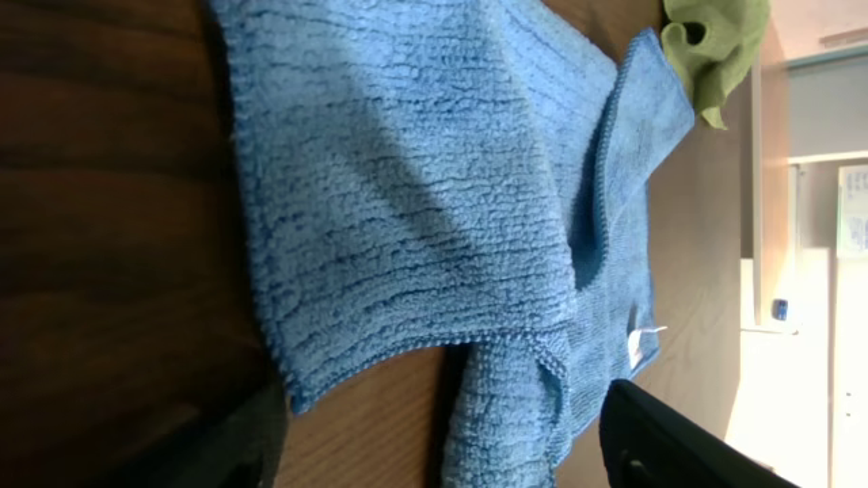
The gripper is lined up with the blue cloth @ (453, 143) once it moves 0.005 m to the right and 0.045 m up.
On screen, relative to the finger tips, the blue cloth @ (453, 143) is higher.
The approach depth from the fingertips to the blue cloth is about 0.048 m.
